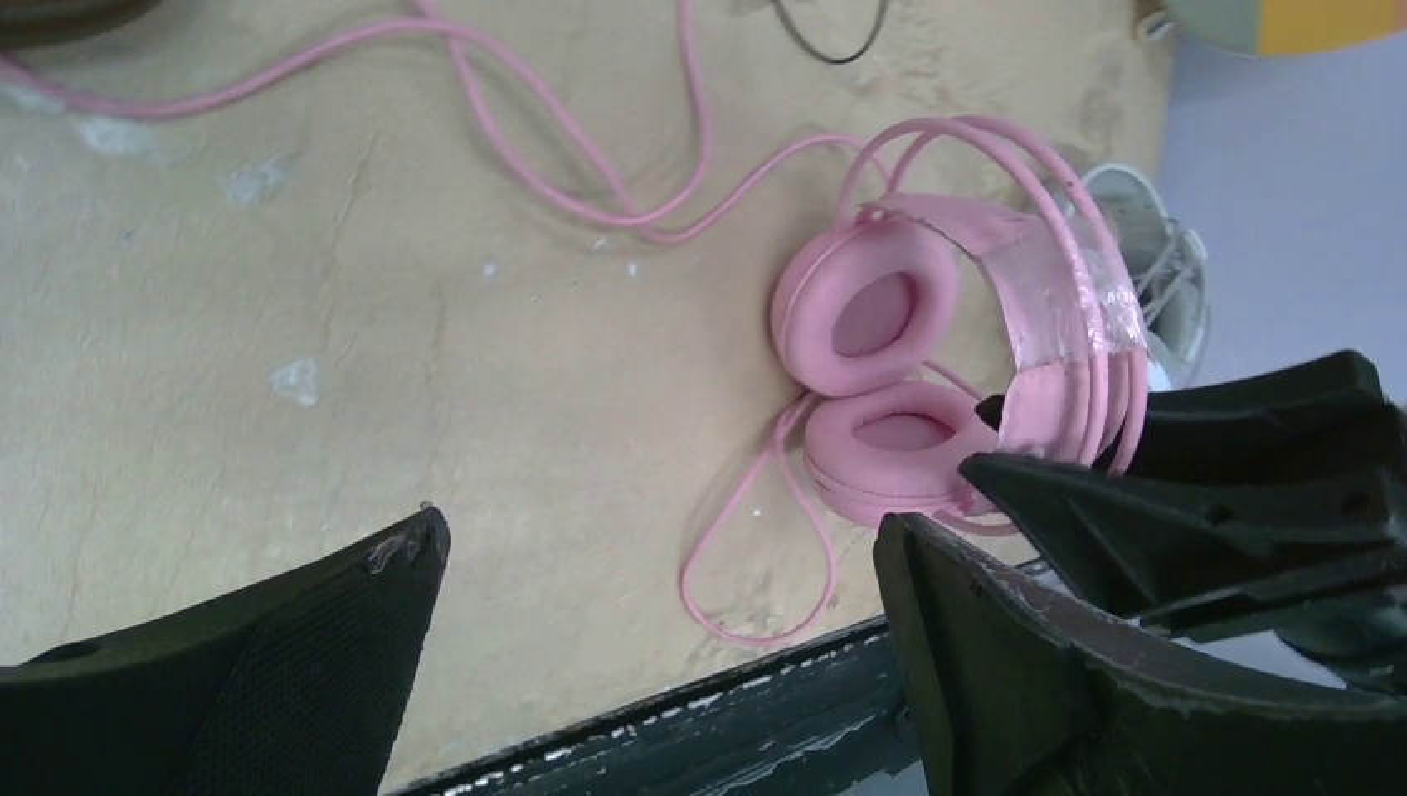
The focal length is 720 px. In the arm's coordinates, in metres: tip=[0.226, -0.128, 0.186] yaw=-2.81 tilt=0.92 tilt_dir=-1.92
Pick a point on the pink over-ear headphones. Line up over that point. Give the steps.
Pink over-ear headphones: at (866, 289)
Spot straight below the gripper: (403, 410)
Error right in the image ≈ 0.226 m
Error up in the image ≈ 0.048 m
Image right, in the arm's axes = (cos(yaw), sin(yaw)) = (cos(-2.81), sin(-2.81)) = (-0.946, -0.326)
Image up, in the arm's axes = (-sin(yaw), cos(yaw)) = (0.326, -0.946)
Move = error right × image right + error up × image up = 0.226 × (-0.946, -0.326) + 0.048 × (0.326, -0.946) = (-0.198, -0.119) m
New position = tip + move = (0.226, -0.128) + (-0.198, -0.119) = (0.028, -0.247) m
Distance to move = √((-0.198)² + (-0.119)²) = 0.231 m
Already lined up (within 0.02 m)? 0.231 ≥ 0.02, so no
